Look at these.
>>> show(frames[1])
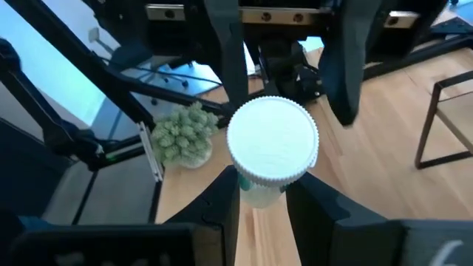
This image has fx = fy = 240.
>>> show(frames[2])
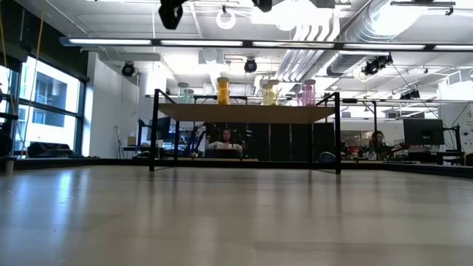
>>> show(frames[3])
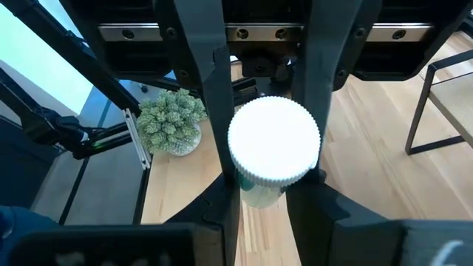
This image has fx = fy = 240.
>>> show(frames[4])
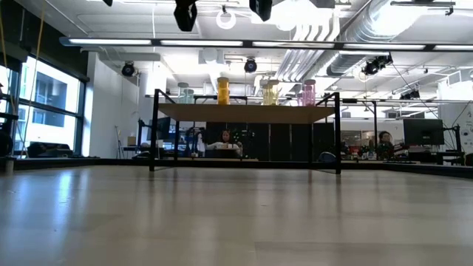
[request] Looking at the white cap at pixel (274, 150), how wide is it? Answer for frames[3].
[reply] roughly 2.6cm
